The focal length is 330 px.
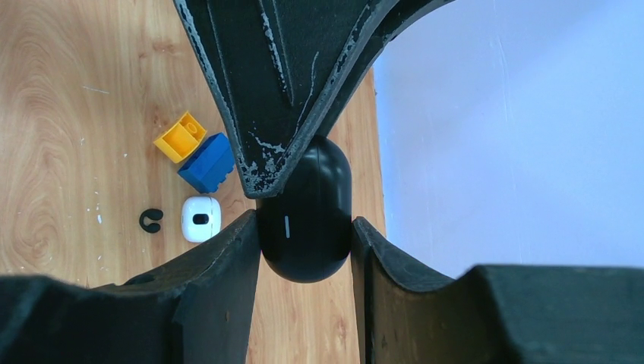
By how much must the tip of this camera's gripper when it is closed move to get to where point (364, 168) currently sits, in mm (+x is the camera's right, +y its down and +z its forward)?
(94, -40, 484)

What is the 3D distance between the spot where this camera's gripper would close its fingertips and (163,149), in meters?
0.252

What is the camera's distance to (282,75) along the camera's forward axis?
102mm

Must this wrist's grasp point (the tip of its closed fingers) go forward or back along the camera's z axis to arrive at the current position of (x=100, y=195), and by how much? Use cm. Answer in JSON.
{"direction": "forward", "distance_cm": 17.8}

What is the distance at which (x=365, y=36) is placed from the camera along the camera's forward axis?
98 millimetres

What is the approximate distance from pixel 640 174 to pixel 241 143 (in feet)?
1.759

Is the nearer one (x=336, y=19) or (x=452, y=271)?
(x=336, y=19)

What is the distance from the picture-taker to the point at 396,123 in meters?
0.669

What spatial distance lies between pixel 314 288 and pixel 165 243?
246 mm

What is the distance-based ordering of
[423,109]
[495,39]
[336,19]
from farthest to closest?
[423,109] → [495,39] → [336,19]

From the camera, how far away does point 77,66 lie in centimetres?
32.3

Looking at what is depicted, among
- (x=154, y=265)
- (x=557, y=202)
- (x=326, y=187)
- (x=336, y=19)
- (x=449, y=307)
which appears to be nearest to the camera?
(x=449, y=307)

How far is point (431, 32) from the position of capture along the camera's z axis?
615 mm

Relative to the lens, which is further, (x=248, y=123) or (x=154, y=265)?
(x=154, y=265)

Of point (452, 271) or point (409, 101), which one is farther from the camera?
point (409, 101)

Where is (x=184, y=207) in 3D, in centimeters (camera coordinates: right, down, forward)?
(-15.4, 3.1, 37.2)

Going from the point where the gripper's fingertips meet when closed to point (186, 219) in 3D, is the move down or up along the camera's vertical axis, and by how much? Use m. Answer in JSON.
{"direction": "down", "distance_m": 0.026}

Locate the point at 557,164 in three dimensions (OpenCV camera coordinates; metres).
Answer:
(0.353, -0.024, 0.478)

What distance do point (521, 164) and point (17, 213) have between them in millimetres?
629

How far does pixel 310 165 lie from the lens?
121 millimetres

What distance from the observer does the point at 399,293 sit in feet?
0.204

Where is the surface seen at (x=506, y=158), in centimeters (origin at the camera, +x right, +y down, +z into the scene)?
(30.5, -3.5, 52.5)

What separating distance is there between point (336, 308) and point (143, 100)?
42.0 centimetres

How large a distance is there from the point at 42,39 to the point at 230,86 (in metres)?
0.326

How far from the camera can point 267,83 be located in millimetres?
103

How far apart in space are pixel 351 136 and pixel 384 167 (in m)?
0.116

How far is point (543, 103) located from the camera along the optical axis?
0.491 meters
